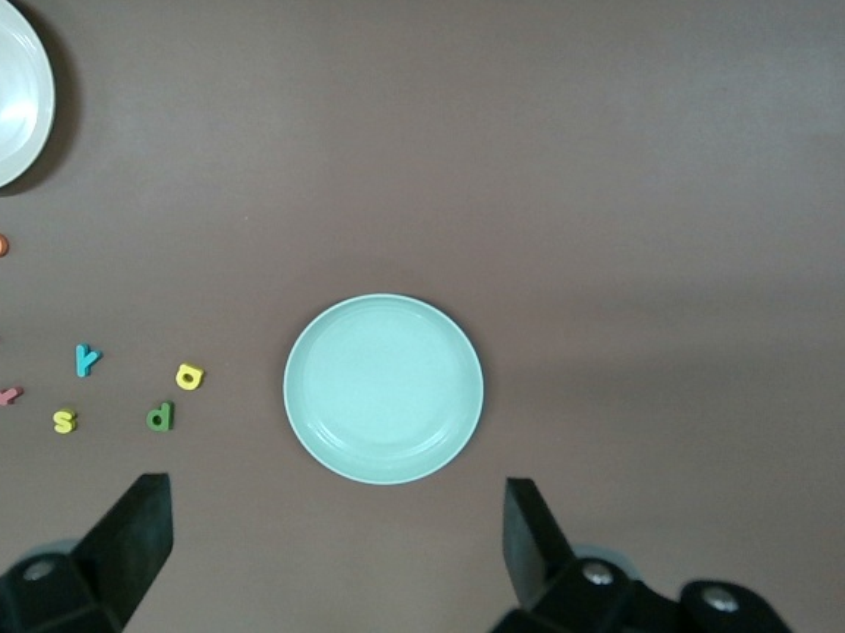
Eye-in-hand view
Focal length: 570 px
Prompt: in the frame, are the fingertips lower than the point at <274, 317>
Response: yes

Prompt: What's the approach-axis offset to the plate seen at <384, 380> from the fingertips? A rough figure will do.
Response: roughly 412 mm

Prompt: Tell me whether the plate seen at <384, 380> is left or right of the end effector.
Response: right

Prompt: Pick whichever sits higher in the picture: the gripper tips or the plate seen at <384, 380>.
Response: the plate seen at <384, 380>

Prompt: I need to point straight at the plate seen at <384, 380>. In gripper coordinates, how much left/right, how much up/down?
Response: right 19 mm / down 87 mm

